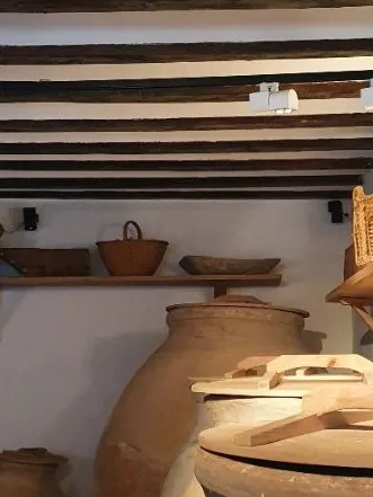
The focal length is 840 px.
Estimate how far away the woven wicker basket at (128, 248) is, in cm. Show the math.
Edge pixels: (96, 245), (168, 245)
Real size ≈ 34.2 cm
Size in pixels = 168 - 96 = 72 px
Distance = focal length · real size / size in pixels = 840 · 34.2 / 72 = 399.0 cm
